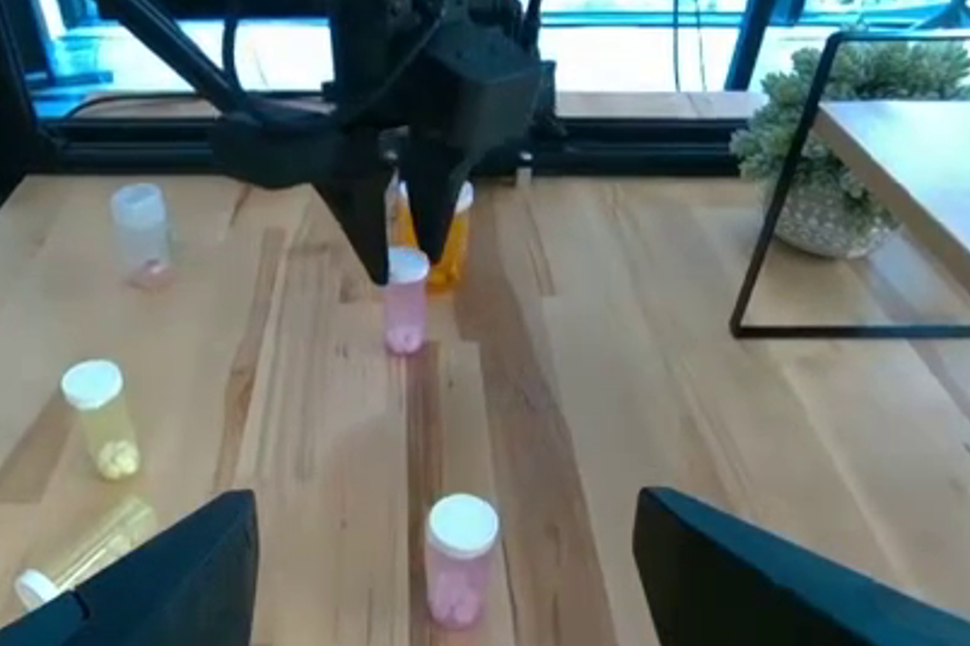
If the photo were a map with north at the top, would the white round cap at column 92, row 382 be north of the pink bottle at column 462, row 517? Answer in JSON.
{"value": "yes"}
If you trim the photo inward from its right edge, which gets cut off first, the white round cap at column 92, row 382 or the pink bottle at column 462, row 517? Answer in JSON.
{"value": "the pink bottle"}
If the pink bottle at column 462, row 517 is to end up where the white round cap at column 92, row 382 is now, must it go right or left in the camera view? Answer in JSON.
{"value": "left"}
